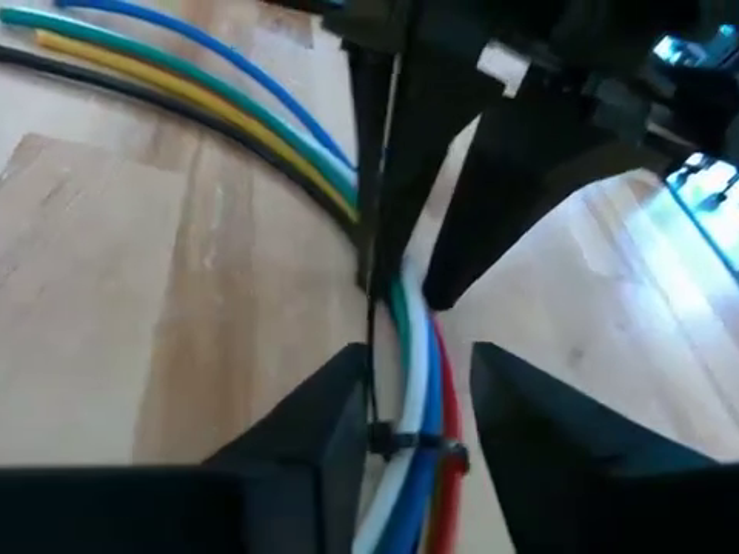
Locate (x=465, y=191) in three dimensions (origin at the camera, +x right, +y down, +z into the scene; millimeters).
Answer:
(33, -29, 168)

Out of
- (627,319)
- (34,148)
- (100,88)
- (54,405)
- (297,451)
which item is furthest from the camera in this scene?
(627,319)

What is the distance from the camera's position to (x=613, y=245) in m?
0.260

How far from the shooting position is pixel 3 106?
14.3cm

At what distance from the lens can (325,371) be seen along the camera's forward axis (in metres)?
0.087

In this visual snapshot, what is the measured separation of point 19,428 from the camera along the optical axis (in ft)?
0.311

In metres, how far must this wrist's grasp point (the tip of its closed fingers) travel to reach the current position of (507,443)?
0.027

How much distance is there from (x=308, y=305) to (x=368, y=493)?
0.054 meters

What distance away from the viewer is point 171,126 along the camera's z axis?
0.554ft

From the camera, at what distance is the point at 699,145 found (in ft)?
0.497

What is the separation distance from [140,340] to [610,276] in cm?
20.9

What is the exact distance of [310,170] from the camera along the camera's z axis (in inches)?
7.01

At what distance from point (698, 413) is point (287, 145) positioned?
193 mm

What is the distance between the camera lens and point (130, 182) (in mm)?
145

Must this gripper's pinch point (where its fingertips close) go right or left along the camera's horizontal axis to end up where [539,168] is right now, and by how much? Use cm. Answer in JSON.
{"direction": "right", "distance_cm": 3.9}

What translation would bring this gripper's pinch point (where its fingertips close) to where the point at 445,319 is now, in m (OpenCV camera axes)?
(0.013, -0.006, 0.058)

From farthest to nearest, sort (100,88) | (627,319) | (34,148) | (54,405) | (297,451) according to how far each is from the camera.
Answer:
(627,319) > (100,88) > (34,148) > (54,405) > (297,451)

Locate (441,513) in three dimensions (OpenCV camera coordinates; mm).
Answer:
(17, 55, 115)

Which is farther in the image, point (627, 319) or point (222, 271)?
point (627, 319)

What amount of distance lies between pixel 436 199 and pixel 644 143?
89mm

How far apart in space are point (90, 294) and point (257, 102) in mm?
100

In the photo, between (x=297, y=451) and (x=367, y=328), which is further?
(x=367, y=328)

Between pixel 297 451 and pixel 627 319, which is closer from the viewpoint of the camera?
pixel 297 451

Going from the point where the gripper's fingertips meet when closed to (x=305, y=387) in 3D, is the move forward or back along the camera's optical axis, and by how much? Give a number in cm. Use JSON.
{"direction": "back", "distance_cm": 2.8}

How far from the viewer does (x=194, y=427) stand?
0.358ft

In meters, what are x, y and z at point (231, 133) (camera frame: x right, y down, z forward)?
(-0.049, -0.051, 0.179)
